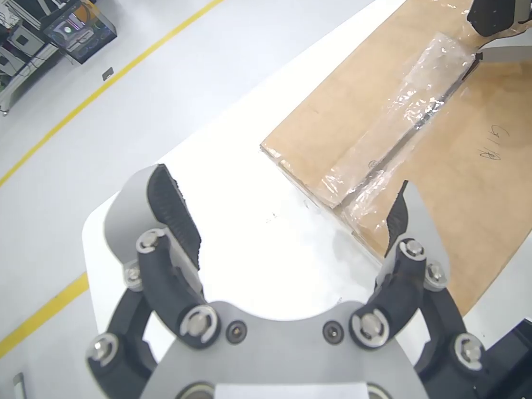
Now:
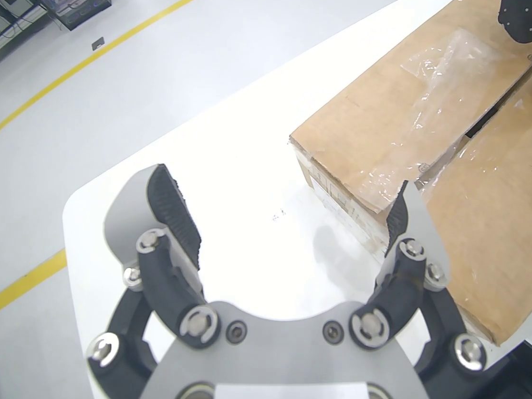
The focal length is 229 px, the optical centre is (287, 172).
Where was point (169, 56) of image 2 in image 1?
[173, 78]
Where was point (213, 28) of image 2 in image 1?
[212, 47]
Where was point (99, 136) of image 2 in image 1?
[115, 160]
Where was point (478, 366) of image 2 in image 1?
on the gripper
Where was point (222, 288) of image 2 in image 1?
[223, 289]
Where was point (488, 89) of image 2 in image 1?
[437, 82]
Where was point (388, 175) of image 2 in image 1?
[340, 174]
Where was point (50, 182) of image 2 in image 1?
[73, 206]
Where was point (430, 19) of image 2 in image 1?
[383, 23]
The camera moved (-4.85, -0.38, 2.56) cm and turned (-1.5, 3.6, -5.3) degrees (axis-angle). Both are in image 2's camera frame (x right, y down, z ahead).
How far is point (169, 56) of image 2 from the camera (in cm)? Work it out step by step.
Same point in image 1: (173, 78)
Lens distortion: small
Without the rotation = (173, 78) rotated by (1.5, -3.6, 5.3) degrees = (163, 56)
Parallax in x = 163 - 169 = -6 px, too small to triangulate
Depth ~ 151.6 cm
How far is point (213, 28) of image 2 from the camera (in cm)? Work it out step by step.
Same point in image 1: (212, 47)
Lens distortion: small
Without the rotation = (212, 47) rotated by (1.5, -3.6, 5.3) degrees = (207, 29)
Parallax in x = 207 - 213 = -6 px, too small to triangulate
Depth ~ 155.2 cm
